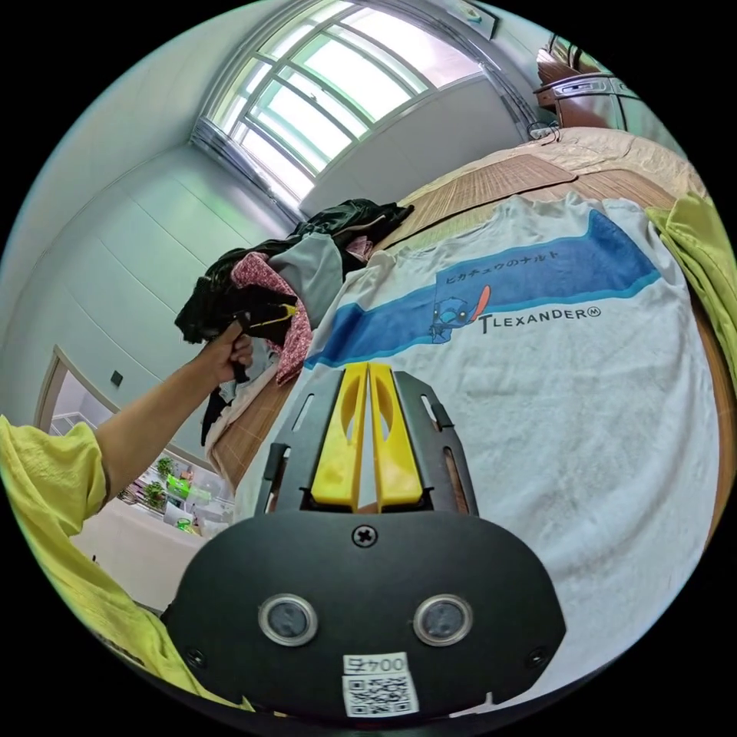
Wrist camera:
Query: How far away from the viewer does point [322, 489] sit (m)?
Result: Looks like 0.060 m.
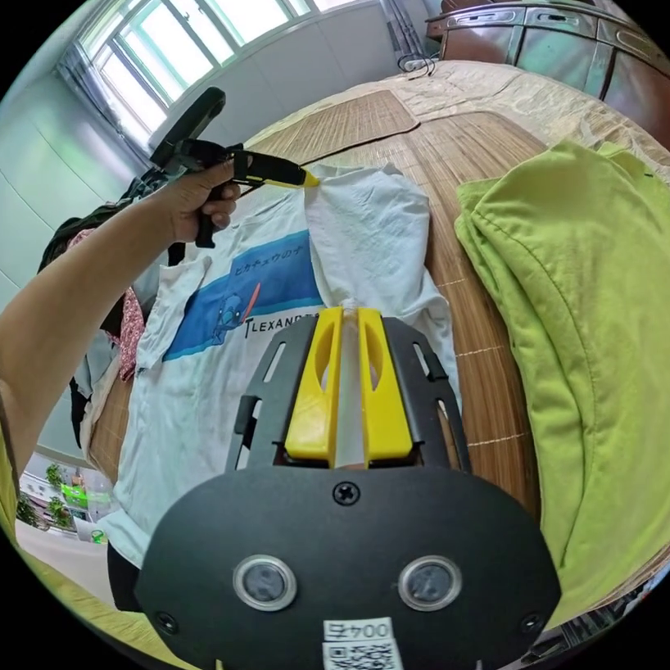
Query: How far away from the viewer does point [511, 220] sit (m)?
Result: Looks like 0.143 m.
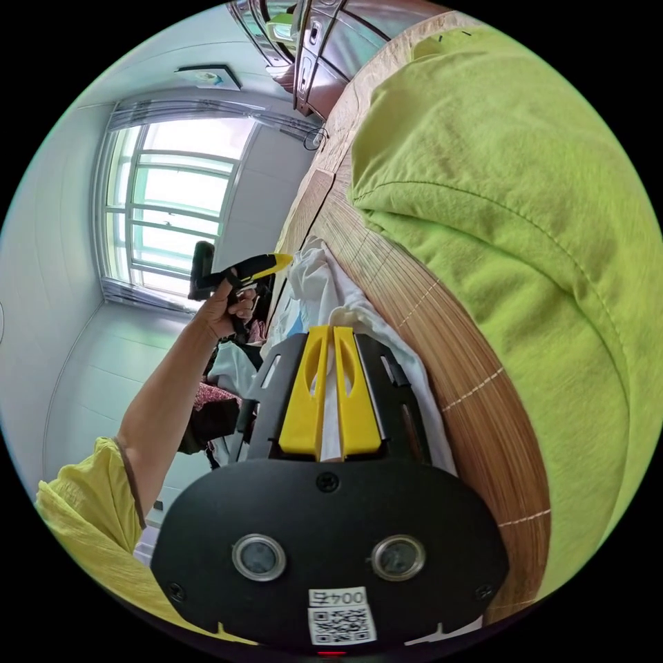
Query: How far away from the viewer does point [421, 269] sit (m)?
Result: Looks like 0.135 m.
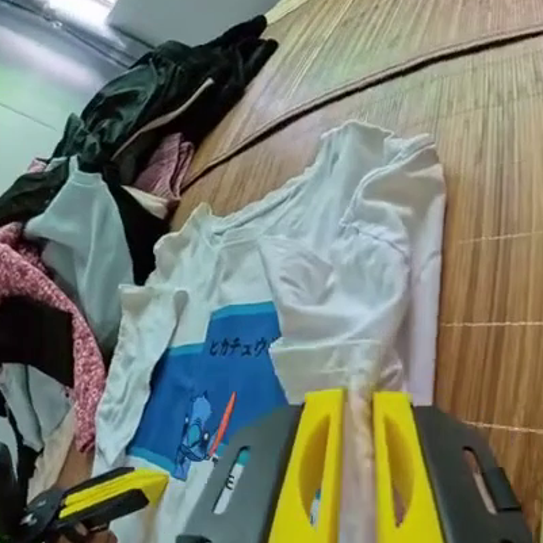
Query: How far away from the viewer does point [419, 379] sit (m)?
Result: Looks like 0.189 m.
